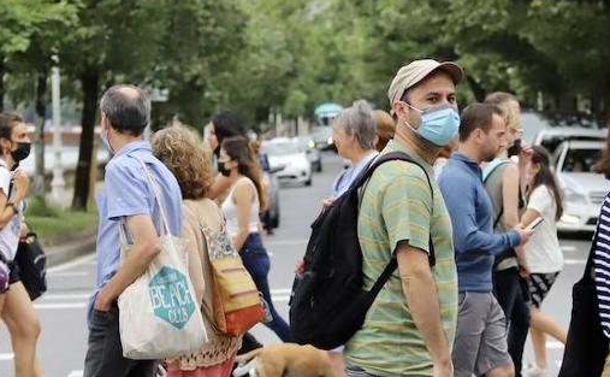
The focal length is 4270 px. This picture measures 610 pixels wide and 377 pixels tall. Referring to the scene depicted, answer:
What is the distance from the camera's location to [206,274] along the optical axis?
1648 cm

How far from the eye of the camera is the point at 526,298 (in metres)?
24.0

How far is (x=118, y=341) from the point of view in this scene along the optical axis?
16.0 m

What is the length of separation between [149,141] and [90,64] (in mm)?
60671

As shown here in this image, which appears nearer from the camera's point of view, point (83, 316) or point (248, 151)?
point (248, 151)

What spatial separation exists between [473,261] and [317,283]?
626cm

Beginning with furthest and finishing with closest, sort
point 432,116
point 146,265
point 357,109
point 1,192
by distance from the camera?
point 1,192 → point 357,109 → point 146,265 → point 432,116

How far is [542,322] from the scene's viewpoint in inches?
999

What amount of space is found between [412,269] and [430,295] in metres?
0.09

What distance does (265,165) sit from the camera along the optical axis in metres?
49.5

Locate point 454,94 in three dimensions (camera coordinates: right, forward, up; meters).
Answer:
(0.46, 13.19, 0.29)

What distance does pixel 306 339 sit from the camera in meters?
12.9

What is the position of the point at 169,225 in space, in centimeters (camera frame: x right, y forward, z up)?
(-51, 1597, -14)

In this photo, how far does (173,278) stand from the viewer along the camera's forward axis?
15784mm

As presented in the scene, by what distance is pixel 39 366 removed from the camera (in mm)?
26504

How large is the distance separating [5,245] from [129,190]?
7.39 m

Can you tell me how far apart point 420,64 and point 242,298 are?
146 inches

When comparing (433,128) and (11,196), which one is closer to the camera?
(433,128)

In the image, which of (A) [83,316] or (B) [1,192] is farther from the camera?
(A) [83,316]

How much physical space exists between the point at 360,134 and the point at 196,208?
1987 millimetres

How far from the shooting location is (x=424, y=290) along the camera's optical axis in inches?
487

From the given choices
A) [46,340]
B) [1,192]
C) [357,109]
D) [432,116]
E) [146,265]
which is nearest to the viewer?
[432,116]

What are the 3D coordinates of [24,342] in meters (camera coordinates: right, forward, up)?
(-1.54, 23.49, -0.84)
